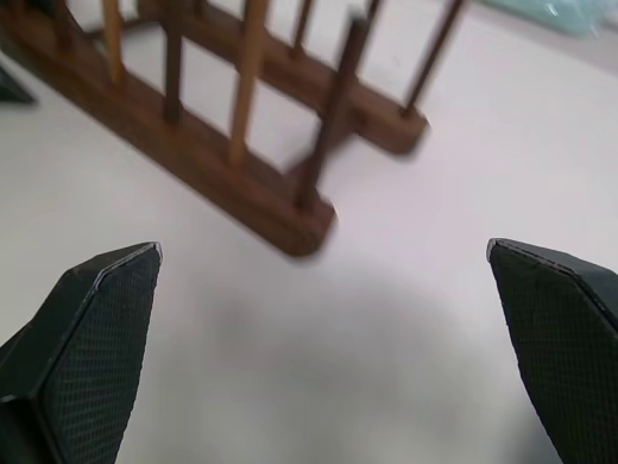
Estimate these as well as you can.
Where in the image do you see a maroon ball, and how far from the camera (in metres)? I don't see any maroon ball in this image.
What is the Euclidean distance between the spot at pixel [127, 417] and the spot at pixel [609, 371]? ~0.076 metres
Work out how far the rack seen at [225, 171] is from the camera's viewpoint. ~0.195 metres
